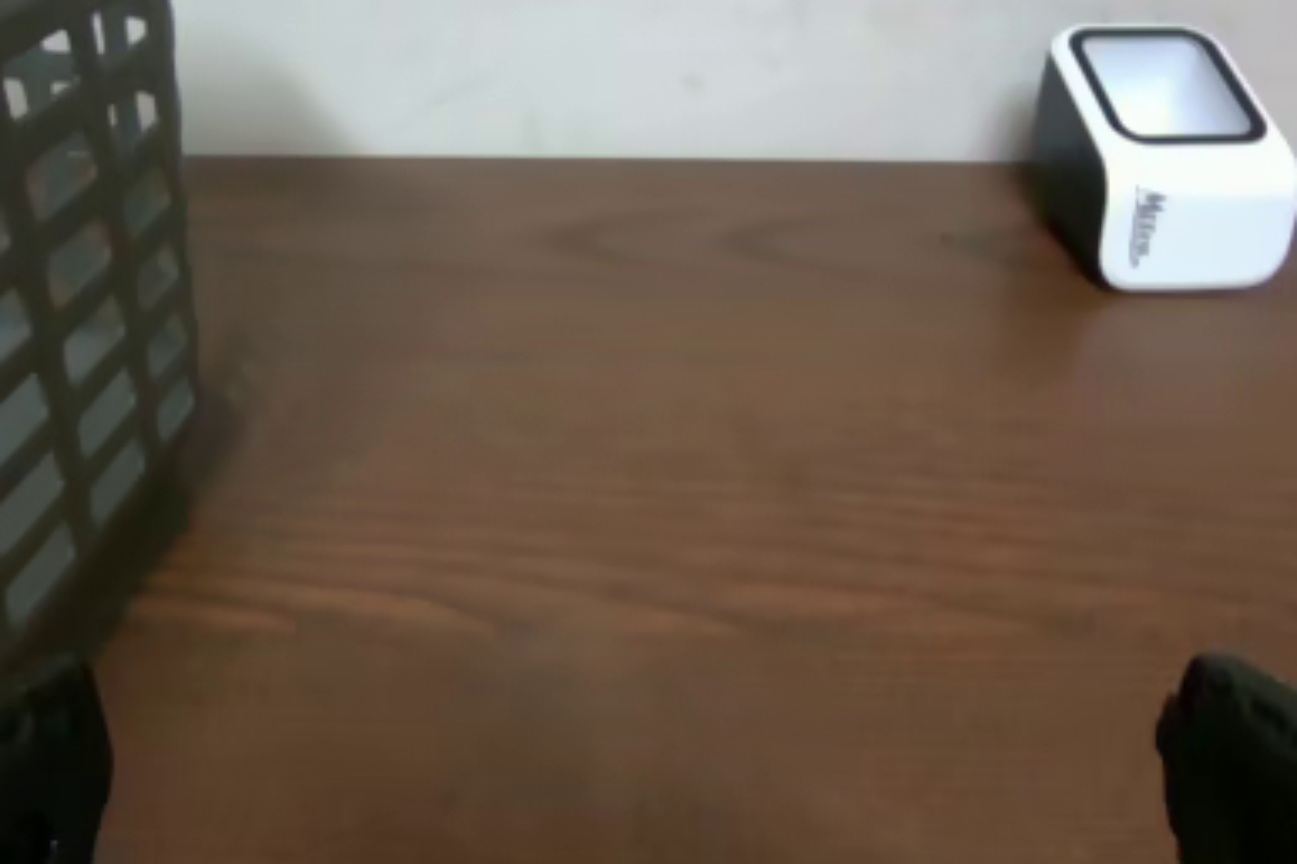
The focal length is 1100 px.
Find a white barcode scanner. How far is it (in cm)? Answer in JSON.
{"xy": [1167, 163], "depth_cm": 47.0}
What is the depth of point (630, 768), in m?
0.29
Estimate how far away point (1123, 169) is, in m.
0.47
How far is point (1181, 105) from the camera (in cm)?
49.4
